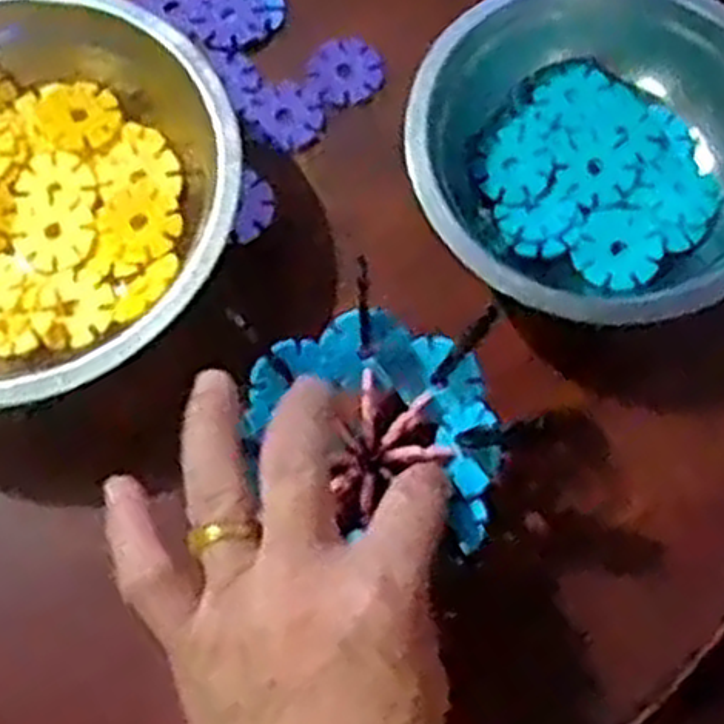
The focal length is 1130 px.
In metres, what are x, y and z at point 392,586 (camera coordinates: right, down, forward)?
(0.009, 0.062, 0.322)

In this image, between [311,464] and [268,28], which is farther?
[268,28]

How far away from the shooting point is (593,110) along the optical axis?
439 millimetres

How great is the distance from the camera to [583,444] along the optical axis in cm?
41.2

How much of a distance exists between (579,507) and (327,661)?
0.13 m

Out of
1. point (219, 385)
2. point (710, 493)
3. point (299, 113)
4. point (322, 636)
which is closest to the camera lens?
point (322, 636)

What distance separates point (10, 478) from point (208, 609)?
131mm

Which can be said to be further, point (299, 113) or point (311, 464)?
point (299, 113)

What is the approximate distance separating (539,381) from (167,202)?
160 mm

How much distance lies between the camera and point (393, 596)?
0.32 meters

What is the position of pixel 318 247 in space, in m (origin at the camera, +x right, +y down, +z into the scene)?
(-0.017, -0.046, 0.444)

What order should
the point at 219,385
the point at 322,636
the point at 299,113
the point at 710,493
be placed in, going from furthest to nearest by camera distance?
the point at 299,113, the point at 710,493, the point at 219,385, the point at 322,636

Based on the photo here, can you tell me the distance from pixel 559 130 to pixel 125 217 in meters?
0.17

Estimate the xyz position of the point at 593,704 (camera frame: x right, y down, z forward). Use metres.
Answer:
(0.079, 0.116, 0.391)

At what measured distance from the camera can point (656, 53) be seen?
1.413 feet

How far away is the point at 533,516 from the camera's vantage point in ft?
1.34

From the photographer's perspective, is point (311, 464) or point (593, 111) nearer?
point (311, 464)

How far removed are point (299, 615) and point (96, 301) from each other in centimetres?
17.2

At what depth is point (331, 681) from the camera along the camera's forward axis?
1.014ft

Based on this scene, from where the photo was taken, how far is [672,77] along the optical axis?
433mm

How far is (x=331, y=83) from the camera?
0.46 metres

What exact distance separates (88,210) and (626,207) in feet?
0.69

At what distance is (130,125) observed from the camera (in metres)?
0.45
